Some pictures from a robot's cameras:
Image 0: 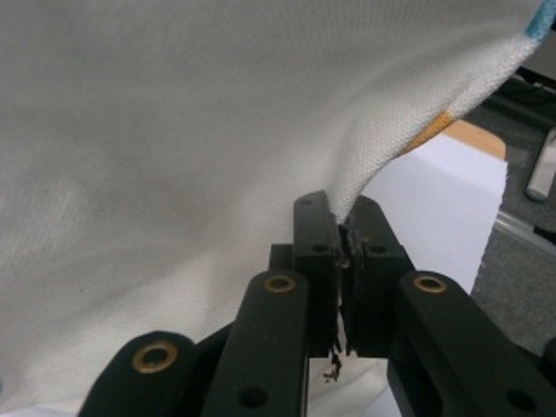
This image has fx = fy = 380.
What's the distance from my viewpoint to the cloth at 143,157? 16.9 cm
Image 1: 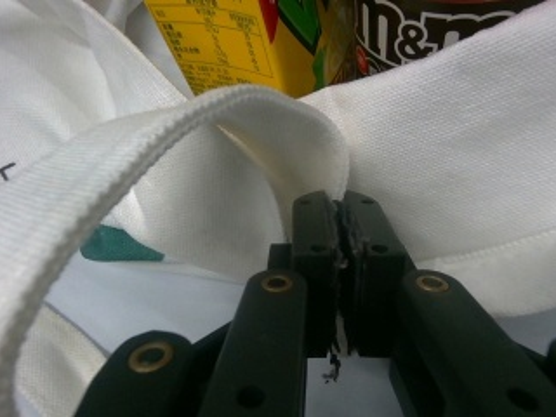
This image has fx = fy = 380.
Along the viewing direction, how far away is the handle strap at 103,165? 5.4 cm
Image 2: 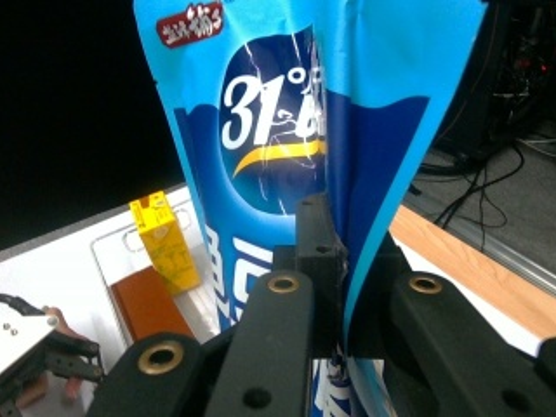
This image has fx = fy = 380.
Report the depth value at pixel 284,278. 7.4 cm
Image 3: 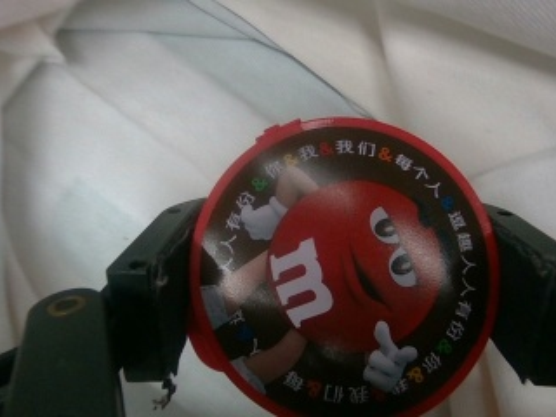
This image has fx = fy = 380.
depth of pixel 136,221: 15.6 cm
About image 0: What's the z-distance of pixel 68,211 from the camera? 16.5 cm
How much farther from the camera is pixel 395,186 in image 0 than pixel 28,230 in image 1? 27.7 cm
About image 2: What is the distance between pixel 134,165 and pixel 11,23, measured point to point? 59.3 cm
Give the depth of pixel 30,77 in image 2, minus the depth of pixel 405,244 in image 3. 114.3 cm
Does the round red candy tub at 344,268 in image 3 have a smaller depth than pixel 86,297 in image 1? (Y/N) Y
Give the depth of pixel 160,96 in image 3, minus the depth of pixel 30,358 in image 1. 2.9 cm
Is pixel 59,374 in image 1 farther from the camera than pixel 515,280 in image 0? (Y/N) N
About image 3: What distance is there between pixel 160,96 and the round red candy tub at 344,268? 12.2 cm
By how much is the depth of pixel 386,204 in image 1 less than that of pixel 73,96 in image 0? 4.3 cm
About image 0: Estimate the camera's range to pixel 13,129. 15.7 cm
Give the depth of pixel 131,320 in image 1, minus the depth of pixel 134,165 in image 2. -140.8 cm
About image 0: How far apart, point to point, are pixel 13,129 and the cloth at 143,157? 5.0 cm
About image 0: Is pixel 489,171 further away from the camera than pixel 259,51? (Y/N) Y
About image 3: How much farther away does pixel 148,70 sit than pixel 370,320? 8.7 cm
